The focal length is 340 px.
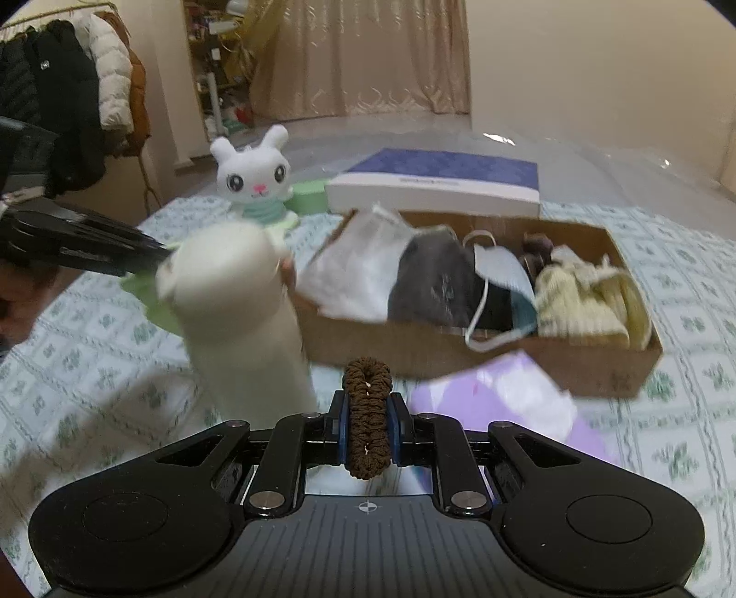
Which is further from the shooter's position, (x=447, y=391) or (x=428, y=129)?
(x=428, y=129)

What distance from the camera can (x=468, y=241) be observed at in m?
0.419

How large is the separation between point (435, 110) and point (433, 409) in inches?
76.12

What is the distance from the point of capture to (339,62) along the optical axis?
1621 mm

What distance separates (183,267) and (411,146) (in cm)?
96.8

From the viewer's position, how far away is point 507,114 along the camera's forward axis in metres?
1.036

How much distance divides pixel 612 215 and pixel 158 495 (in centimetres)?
71.6

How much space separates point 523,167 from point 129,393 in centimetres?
72.5

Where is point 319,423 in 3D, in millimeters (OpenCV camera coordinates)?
(-13, 30, 94)

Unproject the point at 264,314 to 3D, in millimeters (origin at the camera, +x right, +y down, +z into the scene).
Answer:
(-48, -1, 157)

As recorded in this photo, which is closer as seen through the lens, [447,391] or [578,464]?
[578,464]

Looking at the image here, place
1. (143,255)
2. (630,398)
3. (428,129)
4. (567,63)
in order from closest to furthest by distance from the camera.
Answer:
(143,255) → (630,398) → (567,63) → (428,129)

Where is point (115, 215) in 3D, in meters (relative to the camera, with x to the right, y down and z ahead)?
(-1.184, -0.484, 1.255)

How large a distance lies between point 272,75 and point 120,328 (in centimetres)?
207.3

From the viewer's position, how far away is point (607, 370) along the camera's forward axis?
0.226 meters

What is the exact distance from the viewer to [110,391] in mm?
310

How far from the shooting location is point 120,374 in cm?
33.1

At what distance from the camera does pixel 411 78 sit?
1633mm

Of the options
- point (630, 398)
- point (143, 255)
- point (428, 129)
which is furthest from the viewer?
point (428, 129)

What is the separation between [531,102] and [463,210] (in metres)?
0.919

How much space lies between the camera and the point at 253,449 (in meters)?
0.083

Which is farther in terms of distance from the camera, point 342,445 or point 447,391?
point 447,391

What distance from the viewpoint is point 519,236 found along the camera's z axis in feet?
1.281
